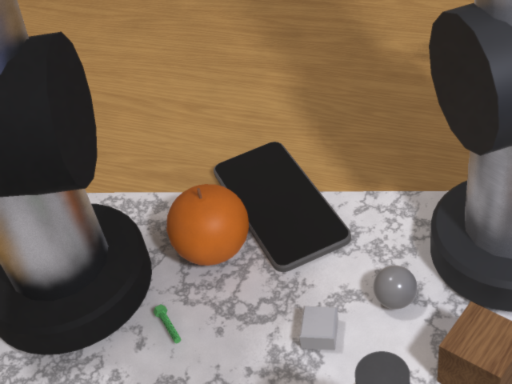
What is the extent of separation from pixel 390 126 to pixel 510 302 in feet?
0.81

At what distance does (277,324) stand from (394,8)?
1.540 ft

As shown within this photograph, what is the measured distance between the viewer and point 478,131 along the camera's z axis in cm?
48.9

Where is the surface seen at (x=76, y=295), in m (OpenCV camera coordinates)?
(-0.143, 0.083, 0.613)

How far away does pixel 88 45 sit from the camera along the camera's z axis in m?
0.95

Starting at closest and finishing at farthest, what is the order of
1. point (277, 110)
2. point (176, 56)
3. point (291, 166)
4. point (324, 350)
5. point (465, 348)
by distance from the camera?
point (465, 348)
point (324, 350)
point (291, 166)
point (277, 110)
point (176, 56)

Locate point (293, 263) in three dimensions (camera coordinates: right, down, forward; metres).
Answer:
(0.031, 0.060, 0.642)

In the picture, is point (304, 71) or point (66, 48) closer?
point (66, 48)

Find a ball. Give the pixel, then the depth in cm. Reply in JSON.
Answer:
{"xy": [395, 287], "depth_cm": 58.1}

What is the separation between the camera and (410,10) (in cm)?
90.6

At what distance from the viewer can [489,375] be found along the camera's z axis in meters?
0.51

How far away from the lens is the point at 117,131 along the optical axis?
819 mm

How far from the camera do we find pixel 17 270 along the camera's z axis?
23.24 inches

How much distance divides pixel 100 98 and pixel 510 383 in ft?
1.78

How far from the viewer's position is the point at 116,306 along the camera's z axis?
608 millimetres

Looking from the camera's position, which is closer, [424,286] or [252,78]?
[424,286]

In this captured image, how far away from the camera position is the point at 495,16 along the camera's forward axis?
45.7cm

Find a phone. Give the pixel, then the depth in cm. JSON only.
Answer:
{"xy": [282, 206], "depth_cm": 69.0}

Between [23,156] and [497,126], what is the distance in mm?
296
